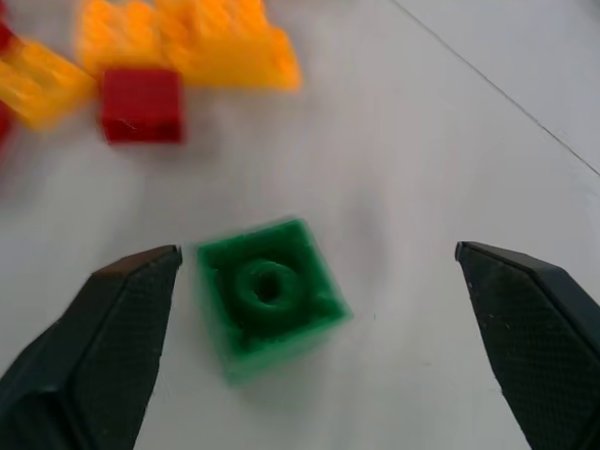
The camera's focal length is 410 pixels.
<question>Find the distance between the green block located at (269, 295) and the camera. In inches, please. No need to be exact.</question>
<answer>It's roughly 5 inches from the lens.</answer>
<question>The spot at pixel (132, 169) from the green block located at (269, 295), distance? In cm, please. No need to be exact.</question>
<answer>The distance is about 8 centimetres.</answer>
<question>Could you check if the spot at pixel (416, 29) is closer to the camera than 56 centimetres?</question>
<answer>yes</answer>
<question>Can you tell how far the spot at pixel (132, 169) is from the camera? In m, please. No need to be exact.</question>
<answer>The camera is 0.16 metres from the spot at pixel (132, 169).</answer>
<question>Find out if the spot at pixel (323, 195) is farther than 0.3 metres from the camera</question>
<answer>no</answer>
